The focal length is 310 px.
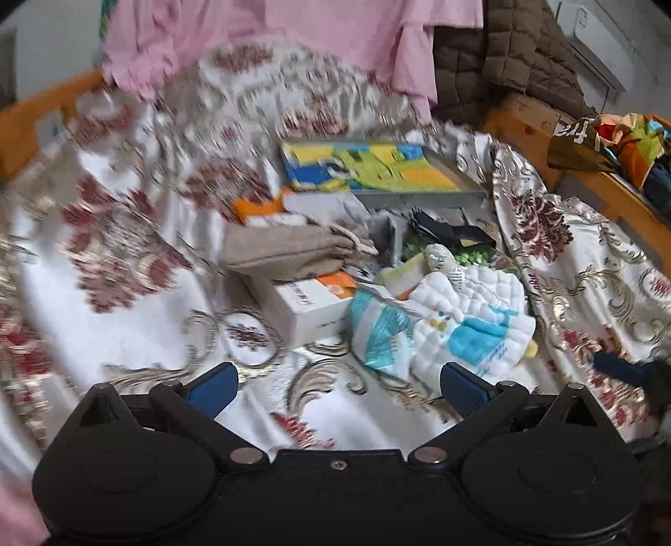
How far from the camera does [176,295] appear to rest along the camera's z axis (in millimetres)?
235

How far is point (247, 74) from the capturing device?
56.3cm

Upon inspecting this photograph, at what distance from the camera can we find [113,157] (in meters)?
0.294

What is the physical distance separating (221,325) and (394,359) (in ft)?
0.499

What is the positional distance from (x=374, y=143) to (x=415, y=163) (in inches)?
4.10

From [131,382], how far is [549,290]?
1.715 feet

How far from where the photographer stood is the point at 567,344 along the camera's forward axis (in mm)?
332

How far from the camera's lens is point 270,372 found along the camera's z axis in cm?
23.2

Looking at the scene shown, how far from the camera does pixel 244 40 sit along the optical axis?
62.6cm

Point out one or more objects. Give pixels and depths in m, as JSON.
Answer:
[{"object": "black strap", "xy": [453, 231], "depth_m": 0.359}, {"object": "tan drawstring pouch", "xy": [289, 252], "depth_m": 0.237}, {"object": "white carton", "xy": [310, 307], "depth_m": 0.251}, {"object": "floral satin bedspread", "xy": [126, 318], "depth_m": 0.203}, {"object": "open grey box", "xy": [423, 197], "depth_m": 0.487}, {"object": "blue-and-white packet", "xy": [378, 336], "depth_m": 0.252}]

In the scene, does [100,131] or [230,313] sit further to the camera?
[100,131]

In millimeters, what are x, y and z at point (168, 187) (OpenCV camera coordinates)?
(-202, -122, 317)

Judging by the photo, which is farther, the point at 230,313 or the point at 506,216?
the point at 506,216

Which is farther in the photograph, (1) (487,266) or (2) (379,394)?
(1) (487,266)

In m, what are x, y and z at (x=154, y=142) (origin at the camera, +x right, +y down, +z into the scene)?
(-0.260, -0.207, 0.347)

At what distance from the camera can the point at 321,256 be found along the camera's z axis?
0.890 feet

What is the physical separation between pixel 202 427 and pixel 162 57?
1.041 m

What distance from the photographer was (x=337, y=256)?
11.18 inches
